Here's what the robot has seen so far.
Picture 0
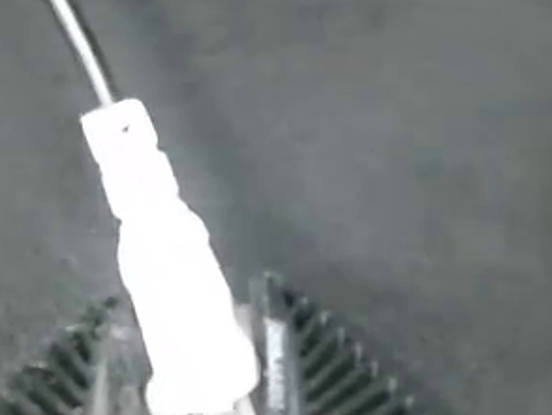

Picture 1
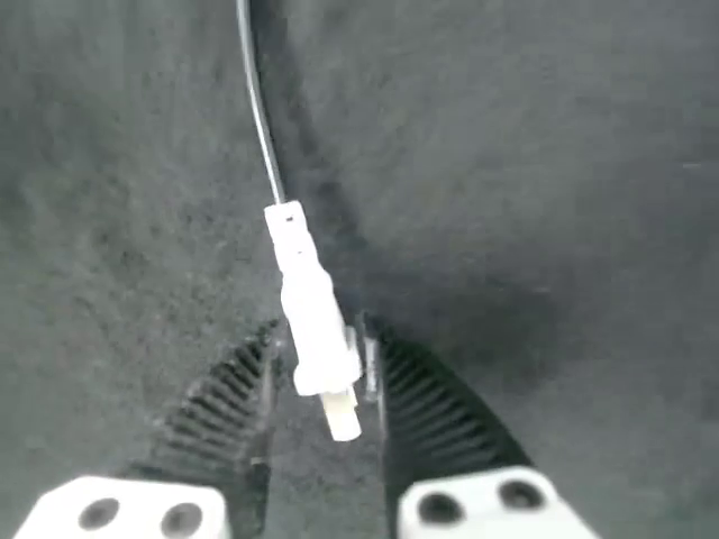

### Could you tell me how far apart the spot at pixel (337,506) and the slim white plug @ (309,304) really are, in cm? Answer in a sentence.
The real-world distance between the spot at pixel (337,506) and the slim white plug @ (309,304) is approximately 8.5 cm.

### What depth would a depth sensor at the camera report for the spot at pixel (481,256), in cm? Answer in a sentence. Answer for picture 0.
The camera's distance to the spot at pixel (481,256) comes out to 15.7 cm.

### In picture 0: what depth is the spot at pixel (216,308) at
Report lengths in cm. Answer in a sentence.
The z-distance from the camera to the spot at pixel (216,308) is 11.6 cm.

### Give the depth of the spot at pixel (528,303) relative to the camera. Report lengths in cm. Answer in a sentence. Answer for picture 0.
Looking through the camera, the spot at pixel (528,303) is about 16.2 cm away.

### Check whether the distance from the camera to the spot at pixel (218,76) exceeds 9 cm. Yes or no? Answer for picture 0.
Yes.

